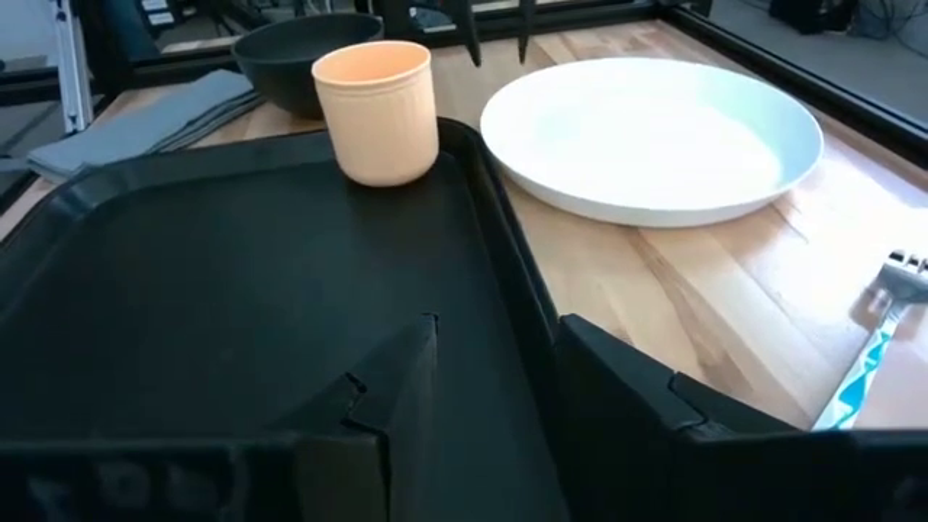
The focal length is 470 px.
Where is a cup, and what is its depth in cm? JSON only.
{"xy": [374, 102], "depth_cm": 32.0}
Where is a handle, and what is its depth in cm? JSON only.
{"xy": [846, 405], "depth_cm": 20.4}
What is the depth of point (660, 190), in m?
0.35
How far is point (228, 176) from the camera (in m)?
0.41
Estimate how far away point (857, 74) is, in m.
2.43
